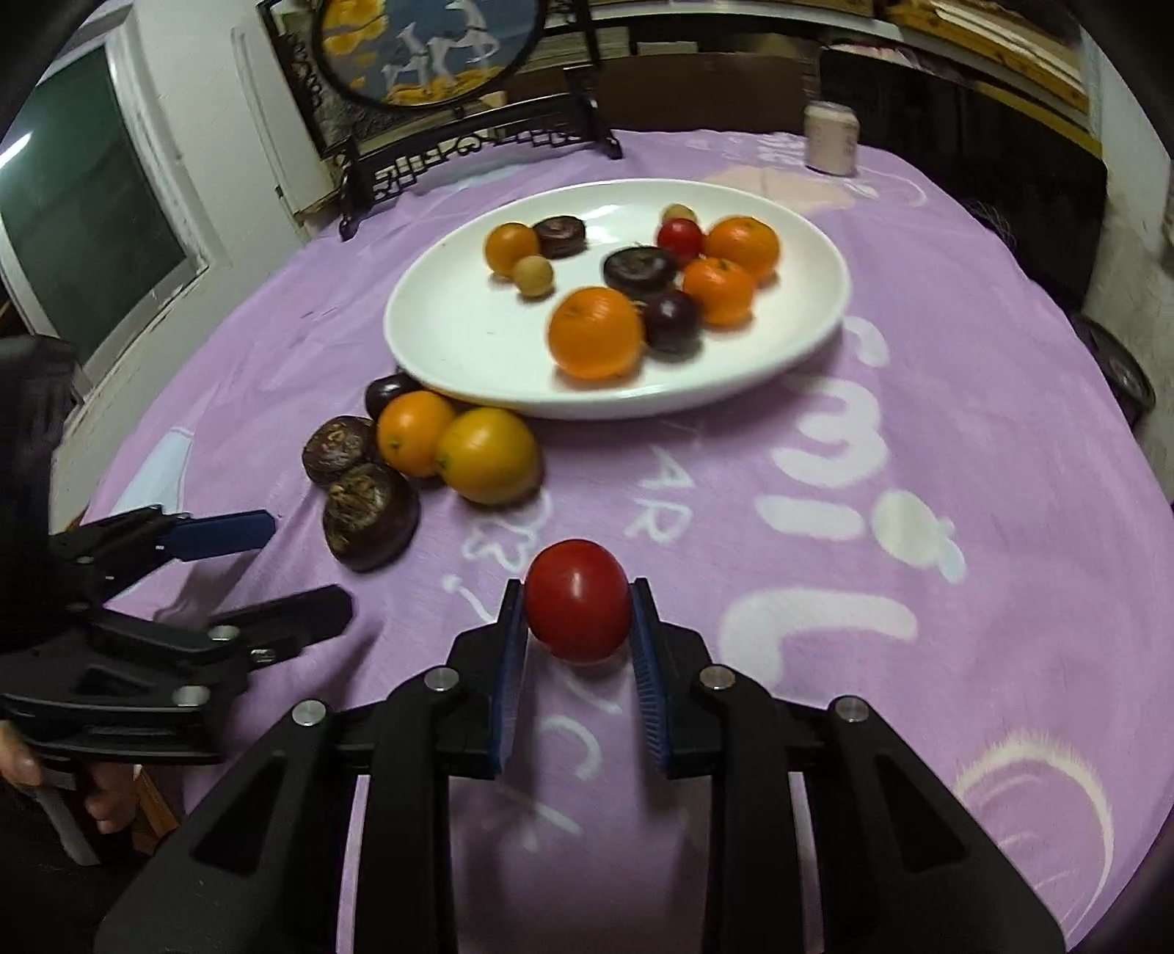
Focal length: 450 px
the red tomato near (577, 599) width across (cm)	2.7
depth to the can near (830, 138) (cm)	34.2
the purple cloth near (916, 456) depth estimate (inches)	5.9
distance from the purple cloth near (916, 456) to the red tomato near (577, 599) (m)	0.152
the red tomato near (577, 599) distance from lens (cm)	10.8
